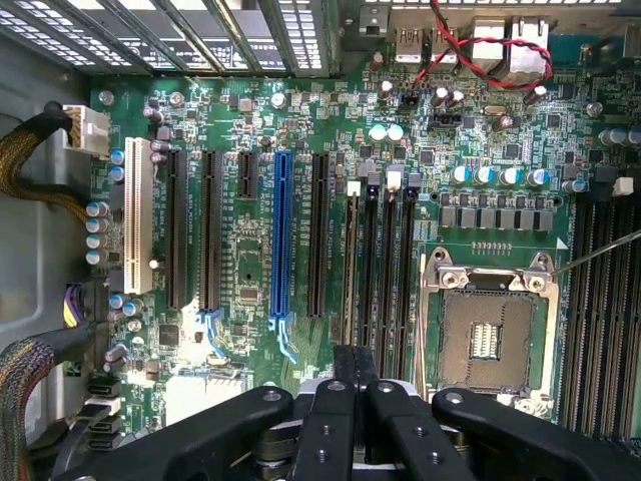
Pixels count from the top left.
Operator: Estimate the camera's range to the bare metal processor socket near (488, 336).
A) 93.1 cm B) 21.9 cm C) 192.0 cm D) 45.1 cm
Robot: B) 21.9 cm
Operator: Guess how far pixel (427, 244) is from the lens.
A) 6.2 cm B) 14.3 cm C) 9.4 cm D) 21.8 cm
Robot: D) 21.8 cm
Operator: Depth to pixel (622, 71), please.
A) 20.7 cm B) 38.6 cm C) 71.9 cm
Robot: A) 20.7 cm
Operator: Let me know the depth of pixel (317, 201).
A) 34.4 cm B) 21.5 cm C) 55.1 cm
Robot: B) 21.5 cm
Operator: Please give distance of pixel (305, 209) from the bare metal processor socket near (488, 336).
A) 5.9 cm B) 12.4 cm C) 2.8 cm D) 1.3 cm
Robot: B) 12.4 cm
